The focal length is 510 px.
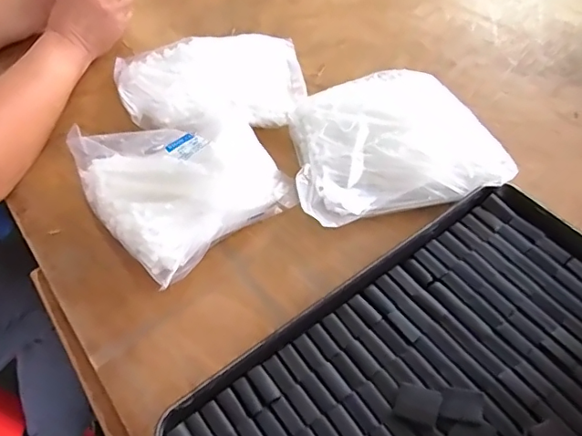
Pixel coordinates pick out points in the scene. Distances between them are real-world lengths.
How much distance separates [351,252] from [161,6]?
1.835 ft

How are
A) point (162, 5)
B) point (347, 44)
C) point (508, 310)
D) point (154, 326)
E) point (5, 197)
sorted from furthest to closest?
point (162, 5)
point (347, 44)
point (5, 197)
point (154, 326)
point (508, 310)

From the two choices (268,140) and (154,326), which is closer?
(154,326)

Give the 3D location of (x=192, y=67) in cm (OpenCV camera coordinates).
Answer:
(-12.2, -18.7, 64.0)

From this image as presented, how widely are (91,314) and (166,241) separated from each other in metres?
0.102

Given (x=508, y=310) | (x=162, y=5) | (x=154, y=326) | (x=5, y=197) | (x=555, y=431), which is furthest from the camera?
(x=162, y=5)

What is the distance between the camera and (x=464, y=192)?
49.1 cm

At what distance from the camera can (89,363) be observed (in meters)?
0.454

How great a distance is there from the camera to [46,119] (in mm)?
626

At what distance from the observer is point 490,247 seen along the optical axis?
464 mm

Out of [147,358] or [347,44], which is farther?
[347,44]

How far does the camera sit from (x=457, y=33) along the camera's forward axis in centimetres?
68.7

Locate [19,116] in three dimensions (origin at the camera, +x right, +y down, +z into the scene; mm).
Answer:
(-315, -118, 595)

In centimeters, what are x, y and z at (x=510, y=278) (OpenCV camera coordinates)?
(19.1, 5.3, 44.7)

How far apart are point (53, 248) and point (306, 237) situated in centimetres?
26.6

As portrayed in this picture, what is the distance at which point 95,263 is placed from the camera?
521 millimetres

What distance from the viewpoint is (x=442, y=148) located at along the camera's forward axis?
51.8 cm

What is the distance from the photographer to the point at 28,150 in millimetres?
602

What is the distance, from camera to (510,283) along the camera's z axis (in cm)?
44.3

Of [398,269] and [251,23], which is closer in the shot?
[398,269]

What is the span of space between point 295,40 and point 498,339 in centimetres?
49.3

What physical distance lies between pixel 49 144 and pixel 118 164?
14.3 cm

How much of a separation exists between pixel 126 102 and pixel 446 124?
369mm
